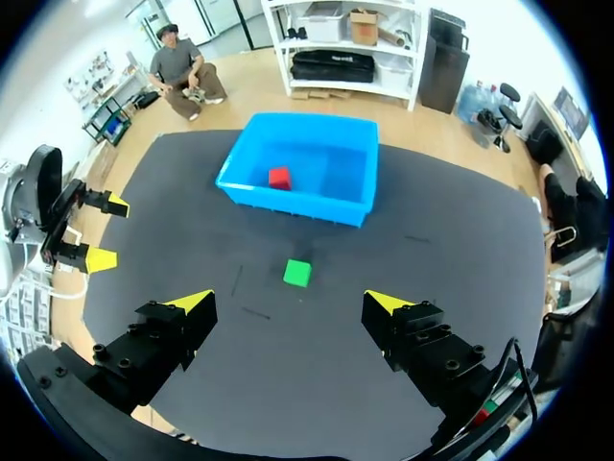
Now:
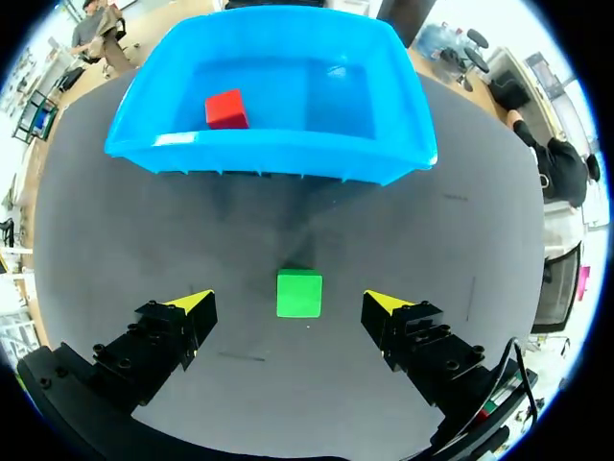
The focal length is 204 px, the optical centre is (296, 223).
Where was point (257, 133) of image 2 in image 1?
[288, 193]
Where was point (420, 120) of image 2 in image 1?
[367, 188]
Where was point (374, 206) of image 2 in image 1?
[352, 239]
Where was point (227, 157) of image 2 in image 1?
[276, 202]
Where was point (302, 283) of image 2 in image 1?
[299, 266]
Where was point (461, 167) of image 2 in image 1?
[430, 219]
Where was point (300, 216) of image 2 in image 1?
[309, 239]
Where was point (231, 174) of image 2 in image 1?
[278, 212]
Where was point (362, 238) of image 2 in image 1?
[341, 256]
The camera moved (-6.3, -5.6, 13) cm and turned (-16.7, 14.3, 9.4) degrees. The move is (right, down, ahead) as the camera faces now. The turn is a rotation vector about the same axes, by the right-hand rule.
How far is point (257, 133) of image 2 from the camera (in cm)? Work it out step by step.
Same point in image 1: (288, 193)
Lens distortion: too large to triangulate
Estimated depth ≈ 9.3 cm
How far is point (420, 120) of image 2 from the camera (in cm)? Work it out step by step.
Same point in image 1: (367, 188)
Lens distortion: too large to triangulate
Estimated depth ≈ 9.9 cm
